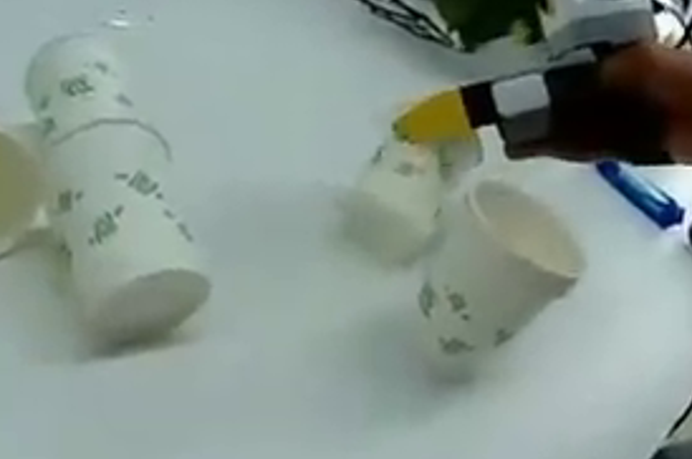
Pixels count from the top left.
Depth reading at the white paper cup @ (506,261)? Answer: 23.6 centimetres
Is the white paper cup @ (506,261)'s width bigger than 13 centimetres? Answer: No
